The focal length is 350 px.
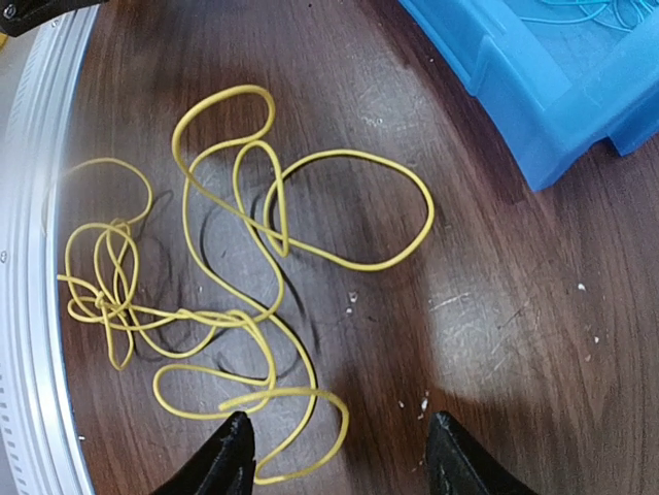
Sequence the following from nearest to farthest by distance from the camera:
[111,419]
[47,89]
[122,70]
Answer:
1. [111,419]
2. [122,70]
3. [47,89]

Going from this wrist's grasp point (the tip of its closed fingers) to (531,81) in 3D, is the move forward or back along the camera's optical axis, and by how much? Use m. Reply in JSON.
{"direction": "back", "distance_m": 0.018}

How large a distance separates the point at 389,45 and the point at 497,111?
0.251 ft

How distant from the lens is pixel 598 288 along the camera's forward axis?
0.109 meters

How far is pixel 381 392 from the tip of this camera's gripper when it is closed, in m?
0.034

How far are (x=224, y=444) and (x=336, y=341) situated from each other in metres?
0.064

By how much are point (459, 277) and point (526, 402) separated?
2.19 inches

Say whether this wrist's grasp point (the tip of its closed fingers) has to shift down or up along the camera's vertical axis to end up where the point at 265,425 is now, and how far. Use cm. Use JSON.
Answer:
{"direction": "down", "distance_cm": 2.0}

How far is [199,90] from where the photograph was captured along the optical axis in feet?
0.559

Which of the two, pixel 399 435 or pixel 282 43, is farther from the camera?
pixel 282 43

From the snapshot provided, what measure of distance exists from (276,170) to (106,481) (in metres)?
0.203

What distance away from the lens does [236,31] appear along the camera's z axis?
0.571 ft

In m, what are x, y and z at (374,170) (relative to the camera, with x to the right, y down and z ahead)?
(0.016, -0.030, 0.139)

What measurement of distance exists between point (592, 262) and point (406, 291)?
0.077m

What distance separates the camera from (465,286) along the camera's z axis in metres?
0.122

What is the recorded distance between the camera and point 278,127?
0.502 ft

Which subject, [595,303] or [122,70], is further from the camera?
[122,70]

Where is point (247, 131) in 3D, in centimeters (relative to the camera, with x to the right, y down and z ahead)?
(-4.1, -5.4, 15.7)

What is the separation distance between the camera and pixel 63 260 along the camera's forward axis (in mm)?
176

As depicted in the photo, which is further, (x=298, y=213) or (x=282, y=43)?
(x=282, y=43)

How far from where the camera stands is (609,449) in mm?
95

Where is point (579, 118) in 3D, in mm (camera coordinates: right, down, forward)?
(57, -30, 64)

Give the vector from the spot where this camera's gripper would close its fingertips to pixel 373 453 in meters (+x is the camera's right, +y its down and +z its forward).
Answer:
(0.013, 0.026, 0.026)

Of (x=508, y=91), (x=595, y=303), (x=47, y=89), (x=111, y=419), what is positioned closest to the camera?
(x=508, y=91)

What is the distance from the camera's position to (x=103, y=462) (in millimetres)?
145

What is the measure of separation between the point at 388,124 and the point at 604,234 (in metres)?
0.102

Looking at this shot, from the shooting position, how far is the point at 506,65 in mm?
79
